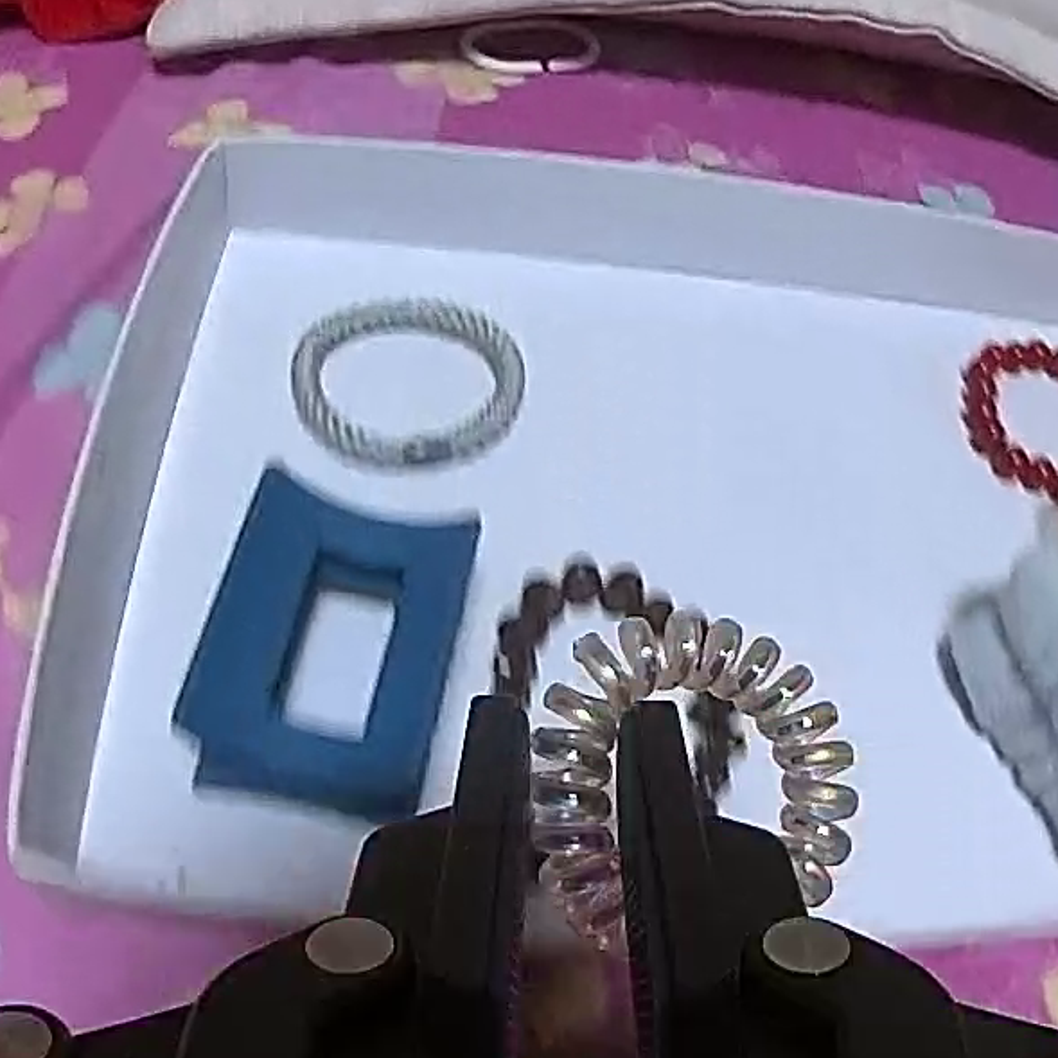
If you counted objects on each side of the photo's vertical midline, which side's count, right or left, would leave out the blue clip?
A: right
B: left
A
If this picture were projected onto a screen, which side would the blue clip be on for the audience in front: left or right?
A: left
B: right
A
